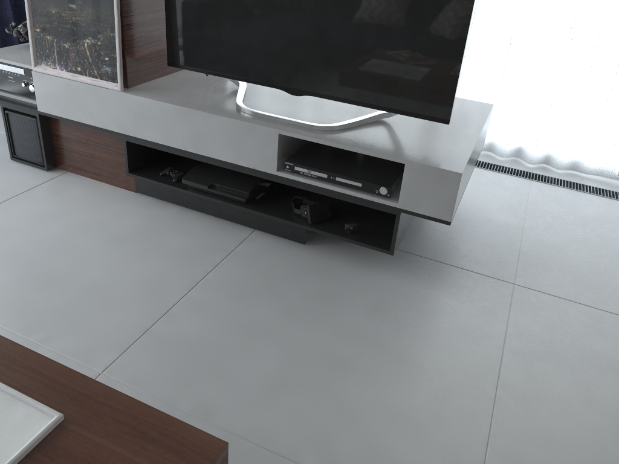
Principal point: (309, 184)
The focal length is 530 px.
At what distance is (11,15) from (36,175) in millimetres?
1498

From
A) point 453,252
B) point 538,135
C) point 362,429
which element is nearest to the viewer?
point 362,429

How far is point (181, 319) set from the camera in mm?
1762

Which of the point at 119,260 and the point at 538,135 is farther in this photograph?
the point at 538,135

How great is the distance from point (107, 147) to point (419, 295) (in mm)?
1538

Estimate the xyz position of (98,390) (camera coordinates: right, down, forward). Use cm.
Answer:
(-42, 41, 107)

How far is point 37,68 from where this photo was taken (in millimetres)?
2374

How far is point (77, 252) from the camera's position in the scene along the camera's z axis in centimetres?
205

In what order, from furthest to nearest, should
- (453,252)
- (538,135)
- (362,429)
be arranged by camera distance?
(538,135), (453,252), (362,429)

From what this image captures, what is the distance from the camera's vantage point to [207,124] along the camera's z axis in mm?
2107

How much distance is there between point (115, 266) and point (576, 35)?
8.25 feet

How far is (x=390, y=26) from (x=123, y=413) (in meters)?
1.45

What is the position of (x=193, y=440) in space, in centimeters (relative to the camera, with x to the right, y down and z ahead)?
(-22, 47, 99)

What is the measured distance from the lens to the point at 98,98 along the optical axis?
2290 mm

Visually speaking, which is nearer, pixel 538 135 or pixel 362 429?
pixel 362 429

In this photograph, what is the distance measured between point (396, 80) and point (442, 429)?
3.77 ft

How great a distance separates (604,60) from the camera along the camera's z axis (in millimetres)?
2831

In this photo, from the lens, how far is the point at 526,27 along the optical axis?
291 centimetres

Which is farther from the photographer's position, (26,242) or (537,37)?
(537,37)

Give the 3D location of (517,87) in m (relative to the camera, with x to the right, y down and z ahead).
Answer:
(1.18, -0.55, 3.04)

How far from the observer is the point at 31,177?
255 cm

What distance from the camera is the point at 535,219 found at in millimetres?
2568

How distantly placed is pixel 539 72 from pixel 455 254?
1357 millimetres
